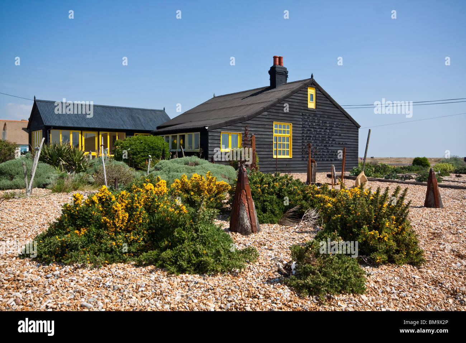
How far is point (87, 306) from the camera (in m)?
3.395
